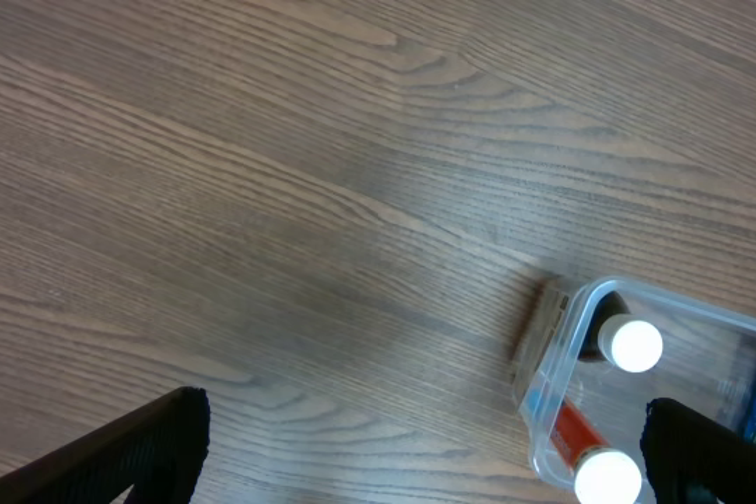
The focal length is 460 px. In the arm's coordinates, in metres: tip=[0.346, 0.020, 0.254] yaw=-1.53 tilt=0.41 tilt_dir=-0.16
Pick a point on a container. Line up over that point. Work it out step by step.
Container: pixel (704, 373)
Going straight down, the gripper lands at: (394, 280)
Offset right in the picture ≈ 0.260 m
Offset up in the picture ≈ -0.080 m
Picture right, in the arm's axes = (cos(yaw), sin(yaw)) = (cos(-1.53), sin(-1.53)) = (0.041, -0.999)
Picture up, in the arm's axes = (-sin(yaw), cos(yaw)) = (0.999, 0.041)
Move = offset right × picture right + offset up × picture up = 0.260 × (0.041, -0.999) + (-0.080) × (0.999, 0.041) = (-0.069, -0.263) m
Target = tip + move = (0.346, 0.020) + (-0.069, -0.263) = (0.277, -0.243) m
Distance to move = √((-0.069)² + (-0.263)²) = 0.272 m
Already lined up (within 0.02 m)? 0.272 ≥ 0.02, so no
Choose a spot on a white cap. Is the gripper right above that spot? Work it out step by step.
White cap: pixel (629, 338)
Going straight down, the gripper lands at: (394, 280)
Offset right in the picture ≈ 0.127 m
Offset up in the picture ≈ -0.020 m
Picture right, in the arm's axes = (cos(yaw), sin(yaw)) = (cos(-1.53), sin(-1.53)) = (0.041, -0.999)
Picture up, in the arm's axes = (-sin(yaw), cos(yaw)) = (0.999, 0.041)
Move = offset right × picture right + offset up × picture up = 0.127 × (0.041, -0.999) + (-0.020) × (0.999, 0.041) = (-0.015, -0.128) m
Target = tip + move = (0.346, 0.020) + (-0.015, -0.128) = (0.331, -0.108) m
Distance to move = √((-0.015)² + (-0.128)²) = 0.129 m
Lined up (within 0.02 m)? 0.129 ≥ 0.02, so no
